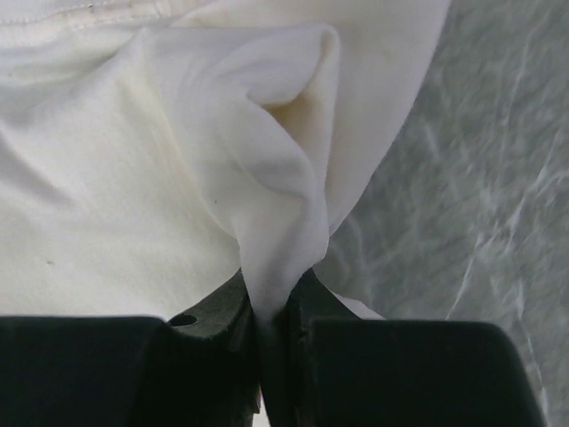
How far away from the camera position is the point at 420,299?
0.695 ft

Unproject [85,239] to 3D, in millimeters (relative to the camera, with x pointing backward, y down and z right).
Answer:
(-153, 12, -91)

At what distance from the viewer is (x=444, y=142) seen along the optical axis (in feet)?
0.605

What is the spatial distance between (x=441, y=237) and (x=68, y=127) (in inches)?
7.55

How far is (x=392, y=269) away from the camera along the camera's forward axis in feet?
0.655

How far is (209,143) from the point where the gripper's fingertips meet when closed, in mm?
54

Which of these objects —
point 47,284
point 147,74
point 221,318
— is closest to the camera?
point 221,318

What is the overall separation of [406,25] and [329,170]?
0.241 feet

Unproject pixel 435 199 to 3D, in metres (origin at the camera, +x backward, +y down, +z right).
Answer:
(-0.193, -0.007, 0.080)

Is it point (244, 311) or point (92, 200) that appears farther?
point (92, 200)

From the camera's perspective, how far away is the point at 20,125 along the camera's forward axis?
131 mm

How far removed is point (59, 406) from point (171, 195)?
0.124 metres

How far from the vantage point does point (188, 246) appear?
0.157 m

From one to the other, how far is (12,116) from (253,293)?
118mm

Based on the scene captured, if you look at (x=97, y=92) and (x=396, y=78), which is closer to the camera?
(x=97, y=92)

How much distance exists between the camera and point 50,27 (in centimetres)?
12.8

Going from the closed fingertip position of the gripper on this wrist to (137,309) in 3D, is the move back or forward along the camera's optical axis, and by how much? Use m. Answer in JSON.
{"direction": "forward", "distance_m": 0.019}

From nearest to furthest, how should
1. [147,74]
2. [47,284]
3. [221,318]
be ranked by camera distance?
1. [221,318]
2. [147,74]
3. [47,284]

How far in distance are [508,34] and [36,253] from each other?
0.250 meters

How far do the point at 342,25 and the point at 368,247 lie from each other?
11.0cm

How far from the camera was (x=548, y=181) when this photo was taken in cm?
21.1

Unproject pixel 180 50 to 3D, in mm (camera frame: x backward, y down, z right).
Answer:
(-127, -59, -41)

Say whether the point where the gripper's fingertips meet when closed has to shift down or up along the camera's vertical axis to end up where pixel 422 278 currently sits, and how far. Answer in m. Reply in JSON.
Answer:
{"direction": "down", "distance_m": 0.021}

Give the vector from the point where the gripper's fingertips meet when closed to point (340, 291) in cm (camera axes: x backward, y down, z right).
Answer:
(-4.6, 2.6, 3.3)

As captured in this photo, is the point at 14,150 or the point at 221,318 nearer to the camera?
the point at 221,318

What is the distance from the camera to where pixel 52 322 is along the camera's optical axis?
1.34 inches

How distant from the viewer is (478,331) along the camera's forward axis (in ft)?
0.109
